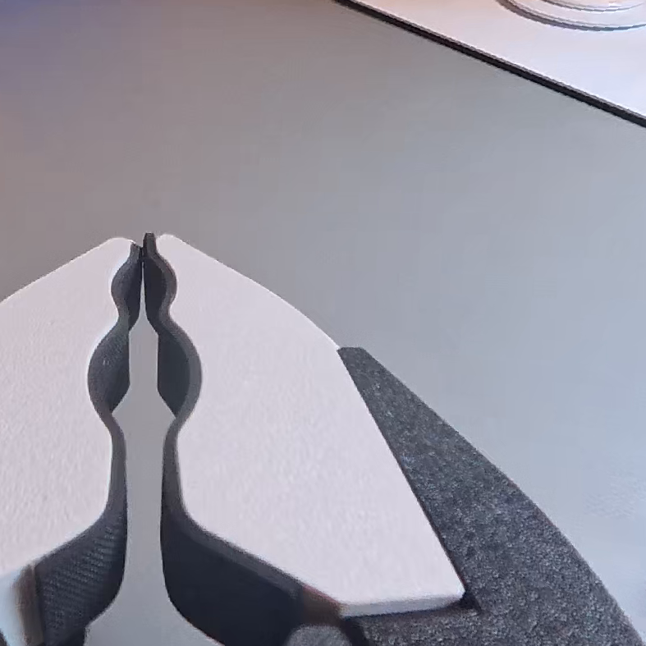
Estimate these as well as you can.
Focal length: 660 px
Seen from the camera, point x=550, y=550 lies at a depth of 3.1 inches.
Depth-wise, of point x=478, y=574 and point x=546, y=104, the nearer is point x=478, y=574.
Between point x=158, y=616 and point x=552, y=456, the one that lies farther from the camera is point x=552, y=456.
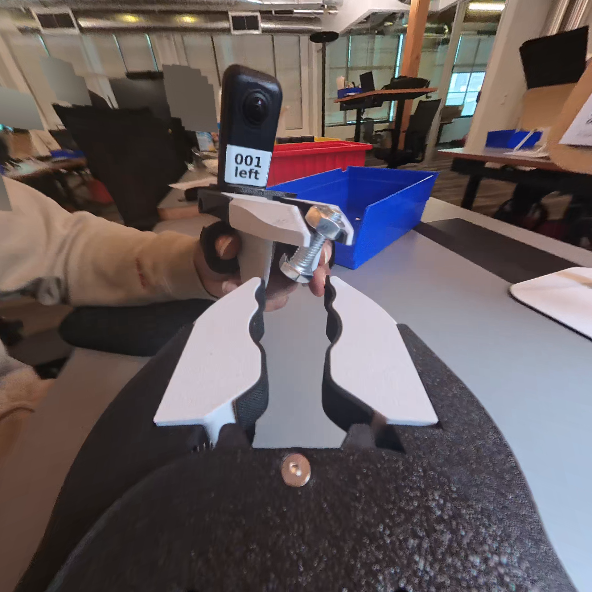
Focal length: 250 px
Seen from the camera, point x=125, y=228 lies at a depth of 12.1 inches.
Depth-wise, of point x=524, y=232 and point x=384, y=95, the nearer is point x=524, y=232.
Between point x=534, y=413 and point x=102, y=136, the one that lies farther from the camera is point x=102, y=136.
